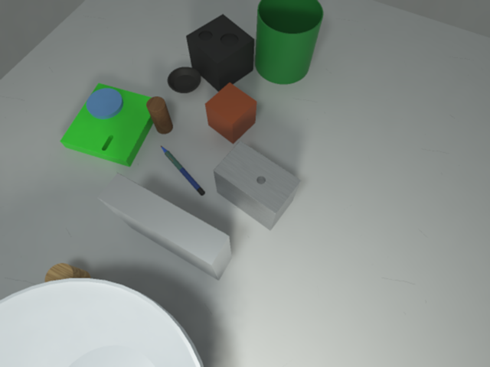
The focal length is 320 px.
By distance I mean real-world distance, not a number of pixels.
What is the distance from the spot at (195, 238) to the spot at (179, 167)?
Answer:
6.4 in
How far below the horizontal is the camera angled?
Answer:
66°
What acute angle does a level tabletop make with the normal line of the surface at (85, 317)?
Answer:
40°
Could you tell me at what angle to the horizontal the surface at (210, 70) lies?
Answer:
90°
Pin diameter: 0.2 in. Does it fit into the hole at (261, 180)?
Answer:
yep
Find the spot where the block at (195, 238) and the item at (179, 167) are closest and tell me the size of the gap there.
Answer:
1.9 in
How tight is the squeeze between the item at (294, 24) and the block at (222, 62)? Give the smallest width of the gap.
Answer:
0.2 in
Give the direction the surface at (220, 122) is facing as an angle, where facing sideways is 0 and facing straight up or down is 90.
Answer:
0°
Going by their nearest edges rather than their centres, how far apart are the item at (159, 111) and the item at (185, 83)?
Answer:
1.8 in
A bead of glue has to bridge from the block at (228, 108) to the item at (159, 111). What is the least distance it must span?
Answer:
2.0 in
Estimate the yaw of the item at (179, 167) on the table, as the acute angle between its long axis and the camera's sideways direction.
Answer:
49°
